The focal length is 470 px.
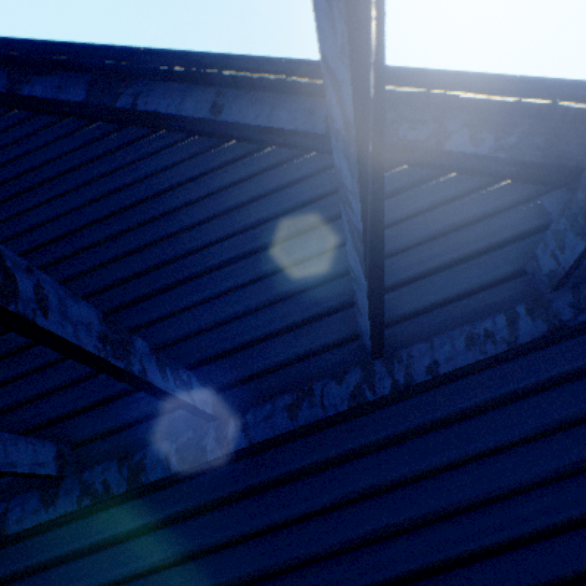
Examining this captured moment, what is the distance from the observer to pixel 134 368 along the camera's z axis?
1.41 meters

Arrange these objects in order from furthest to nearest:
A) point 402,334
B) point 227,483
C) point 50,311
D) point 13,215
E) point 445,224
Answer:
point 13,215 > point 445,224 > point 402,334 > point 227,483 > point 50,311

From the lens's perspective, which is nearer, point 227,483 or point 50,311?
point 50,311

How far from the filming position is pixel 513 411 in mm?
2005

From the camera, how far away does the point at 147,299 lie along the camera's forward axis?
2535mm

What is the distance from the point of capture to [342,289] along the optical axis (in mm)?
2362

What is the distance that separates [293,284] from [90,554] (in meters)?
1.60

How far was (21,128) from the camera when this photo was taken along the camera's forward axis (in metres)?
3.29

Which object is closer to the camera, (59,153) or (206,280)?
(206,280)

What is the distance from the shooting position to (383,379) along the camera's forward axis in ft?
6.87

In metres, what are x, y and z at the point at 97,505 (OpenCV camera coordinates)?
(-0.93, 1.02, 2.12)

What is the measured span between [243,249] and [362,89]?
1.83m

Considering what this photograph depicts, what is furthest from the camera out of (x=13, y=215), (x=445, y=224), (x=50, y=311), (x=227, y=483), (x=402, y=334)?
(x=13, y=215)

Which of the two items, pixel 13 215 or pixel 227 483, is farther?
pixel 13 215

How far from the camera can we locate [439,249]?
2.36 meters

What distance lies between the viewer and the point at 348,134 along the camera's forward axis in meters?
0.90

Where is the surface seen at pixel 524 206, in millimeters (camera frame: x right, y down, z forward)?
(1097, -402, 2376)

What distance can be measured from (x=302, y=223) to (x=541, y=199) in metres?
1.14

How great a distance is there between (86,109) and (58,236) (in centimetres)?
76

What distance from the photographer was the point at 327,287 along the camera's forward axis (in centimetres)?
238

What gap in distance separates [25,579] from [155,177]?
2248 millimetres

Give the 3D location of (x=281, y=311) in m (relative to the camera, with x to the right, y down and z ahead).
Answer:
(-0.06, 0.10, 2.37)

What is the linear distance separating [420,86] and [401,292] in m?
0.90
